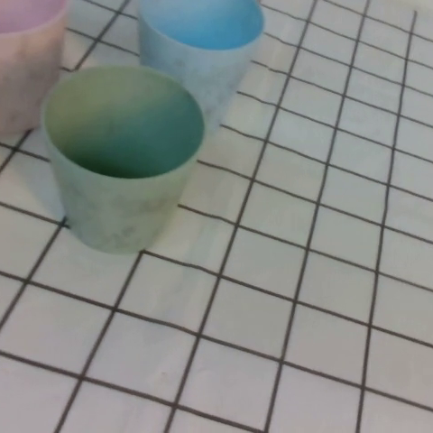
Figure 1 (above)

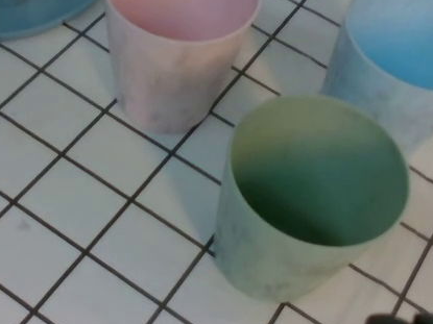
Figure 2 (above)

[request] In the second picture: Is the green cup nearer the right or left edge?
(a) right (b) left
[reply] a
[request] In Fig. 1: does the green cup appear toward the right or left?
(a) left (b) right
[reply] a
